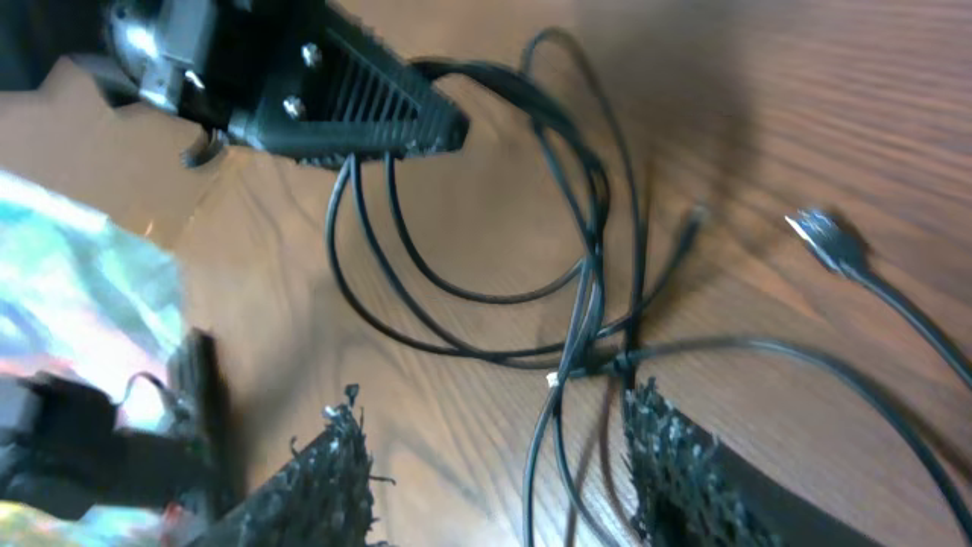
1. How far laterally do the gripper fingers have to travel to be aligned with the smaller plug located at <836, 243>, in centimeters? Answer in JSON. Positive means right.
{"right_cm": 15.4}
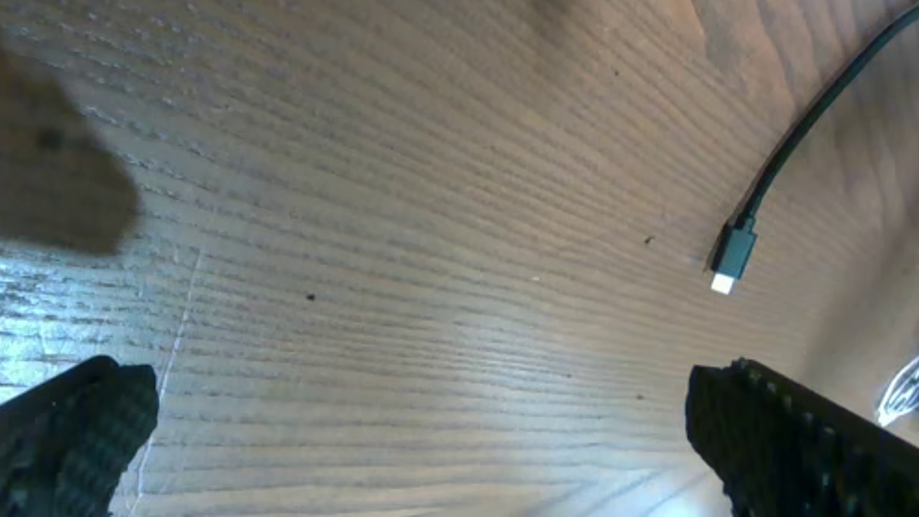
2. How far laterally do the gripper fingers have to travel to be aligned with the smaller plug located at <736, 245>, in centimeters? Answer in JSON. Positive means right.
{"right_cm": 13.0}
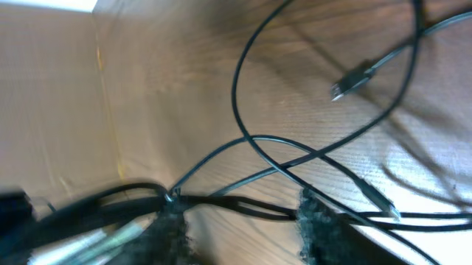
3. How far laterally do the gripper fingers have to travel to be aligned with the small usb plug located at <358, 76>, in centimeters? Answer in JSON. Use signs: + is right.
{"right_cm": 10.9}
